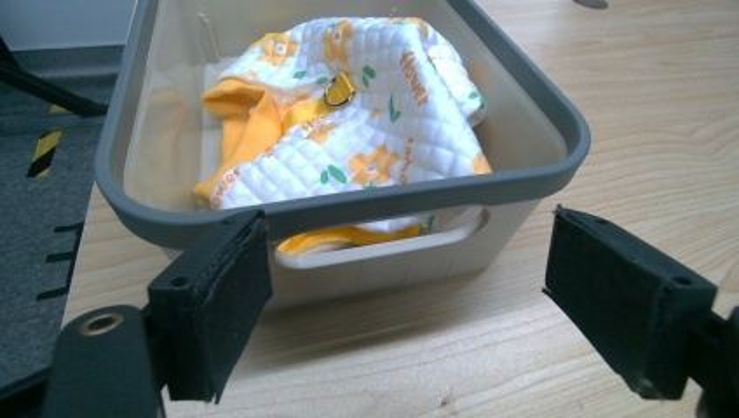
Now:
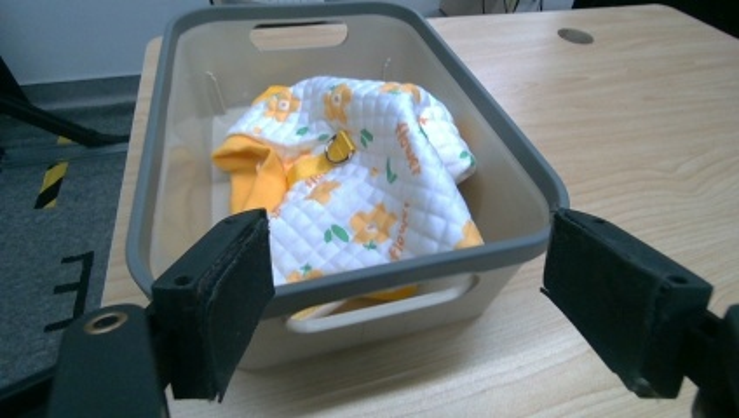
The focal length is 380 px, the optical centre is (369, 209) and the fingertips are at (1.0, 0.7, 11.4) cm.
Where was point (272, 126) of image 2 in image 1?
[268, 70]
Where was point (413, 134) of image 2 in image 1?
[420, 63]
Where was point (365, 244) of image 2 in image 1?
[364, 185]
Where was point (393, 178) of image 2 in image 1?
[396, 115]
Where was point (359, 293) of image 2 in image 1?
[358, 221]
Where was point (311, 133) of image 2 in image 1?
[309, 76]
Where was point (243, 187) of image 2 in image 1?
[235, 131]
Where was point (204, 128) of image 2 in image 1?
[196, 75]
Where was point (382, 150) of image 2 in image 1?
[385, 86]
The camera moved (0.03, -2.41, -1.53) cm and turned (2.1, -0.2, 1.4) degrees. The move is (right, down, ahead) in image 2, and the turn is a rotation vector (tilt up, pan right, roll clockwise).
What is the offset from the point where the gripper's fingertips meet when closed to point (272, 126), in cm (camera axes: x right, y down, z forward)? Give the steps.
In image 1: (268, 70)
Lens distortion: small
Corrected for the turn = (268, 70) rotated by (-2.1, 0.2, -1.4) degrees = (268, 88)
Parallax in y = 88 - 126 = -38 px
Pixels from centre = 88 - 209 = -121 px
Depth = (focal length · move down - pixels from centre · move ahead) / parallax = (380 · (-2.41) - (-121) · (-1.53)) / (-38) = (-915.8 - 185.13) / (-38) = -1100.93 / (-38) = 29.0 cm
Right of the camera = (x - centre x) · depth / focal length = (272 - 369) · 29.0 / 380 = -7.4 cm
Down from the camera = (y - centre y) · depth / focal length = (126 - 209) · 29.0 / 380 = -6.3 cm
From the fingertips = (right, down, depth) - fingertips = (-7.4, -6.3, 29.0) - (1.0, 0.7, 11.4) = (-8.4, -7.0, 17.6) cm
Between the fingers? no
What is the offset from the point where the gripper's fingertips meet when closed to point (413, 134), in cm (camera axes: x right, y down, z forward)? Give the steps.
In image 1: (420, 63)
Lens distortion: small
Corrected for the turn = (420, 63) rotated by (-2.1, 0.2, -1.4) degrees = (417, 78)
Parallax in y = 78 - 134 = -56 px
Pixels from centre = 78 - 209 = -131 px
Depth = (focal length · move down - pixels from centre · move ahead) / parallax = (380 · (-2.41) - (-131) · (-1.53)) / (-56) = (-915.8 - 200.43) / (-56) = -1116.23 / (-56) = 19.9 cm
Right of the camera = (x - centre x) · depth / focal length = (413 - 369) · 19.9 / 380 = 2.3 cm
Down from the camera = (y - centre y) · depth / focal length = (134 - 209) · 19.9 / 380 = -3.9 cm
From the fingertips = (right, down, depth) - fingertips = (2.3, -3.9, 19.9) - (1.0, 0.7, 11.4) = (1.3, -4.6, 8.5) cm
Between the fingers? no
